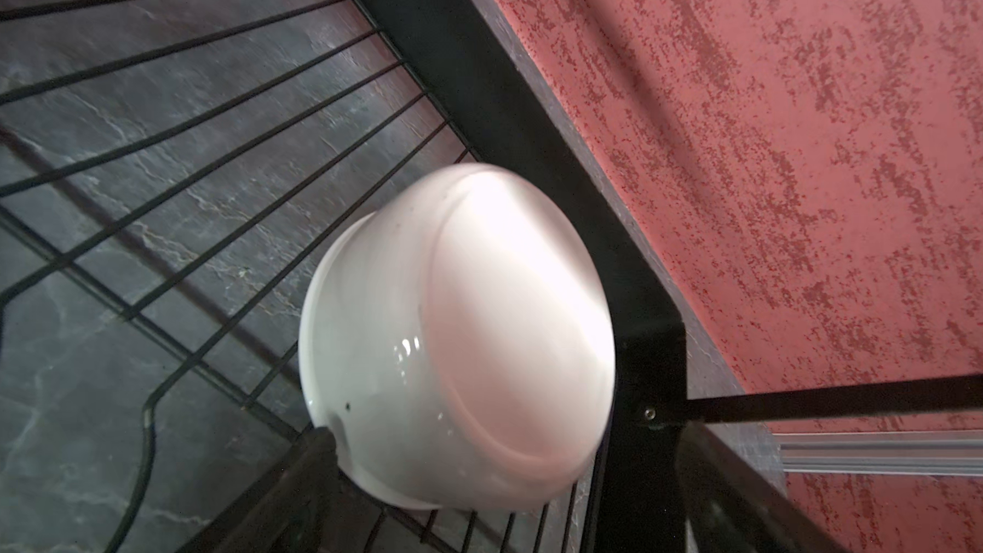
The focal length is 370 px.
Question: Compute the left/right, up/down and forward/back components of the move to the dish rack at <79, 207>, in the hand frame. Answer in cm.
Answer: Left by 12.4 centimeters, up by 4.8 centimeters, forward by 3.6 centimeters.

